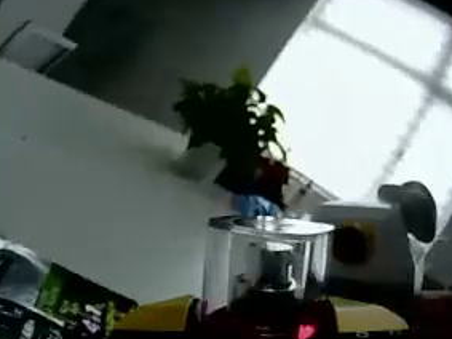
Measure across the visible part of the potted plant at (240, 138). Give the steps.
Actual size ≈ 28.7 cm
Opposite edges: (187, 146), (276, 134)
Apparent size = √((276 - 187)² + (146 - 134)²) = 90 px
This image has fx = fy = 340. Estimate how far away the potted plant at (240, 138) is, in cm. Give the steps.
Depth = focal length · actual size / apparent size = 340 · 28.7 / 90 = 108.4 cm
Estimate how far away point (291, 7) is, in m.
2.498
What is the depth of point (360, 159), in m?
2.290
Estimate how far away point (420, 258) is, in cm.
18.5
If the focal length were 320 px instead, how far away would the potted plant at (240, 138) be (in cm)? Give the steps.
Depth = focal length · actual size / apparent size = 320 · 28.7 / 90 = 102.0 cm
